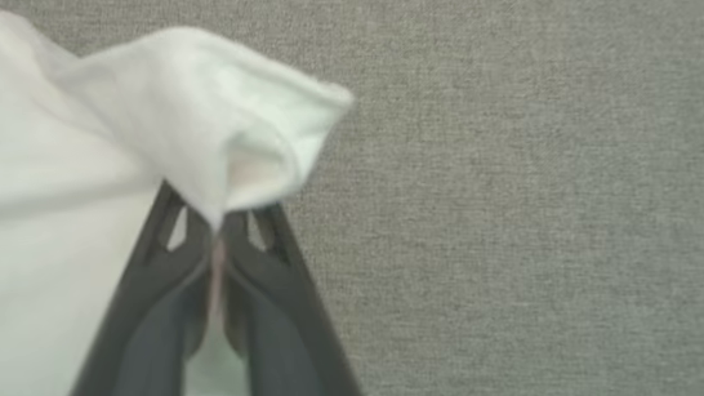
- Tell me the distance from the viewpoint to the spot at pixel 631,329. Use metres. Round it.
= 0.23
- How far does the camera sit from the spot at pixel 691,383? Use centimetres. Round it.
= 23
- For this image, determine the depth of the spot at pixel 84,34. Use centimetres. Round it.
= 22
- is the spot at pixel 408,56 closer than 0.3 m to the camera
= yes
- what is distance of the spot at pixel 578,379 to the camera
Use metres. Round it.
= 0.22
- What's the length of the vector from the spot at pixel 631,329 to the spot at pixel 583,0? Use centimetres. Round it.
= 12
